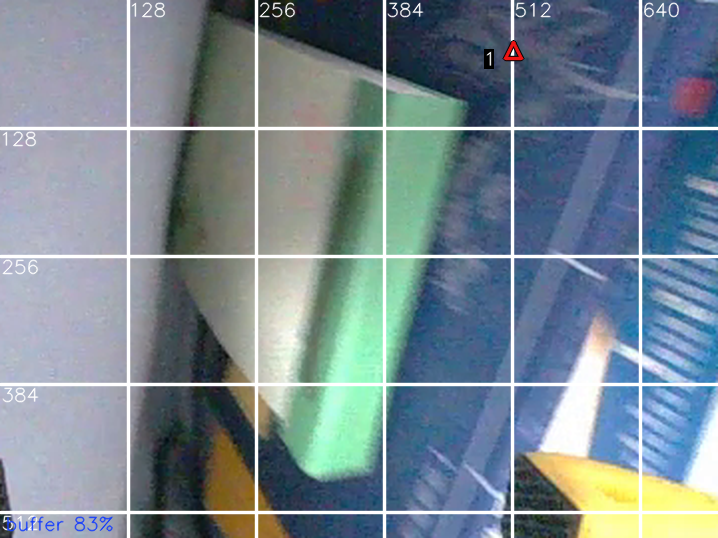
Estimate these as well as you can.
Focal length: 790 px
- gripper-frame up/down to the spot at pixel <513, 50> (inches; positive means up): +1
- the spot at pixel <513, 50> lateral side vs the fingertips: right
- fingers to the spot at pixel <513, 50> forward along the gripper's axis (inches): 4
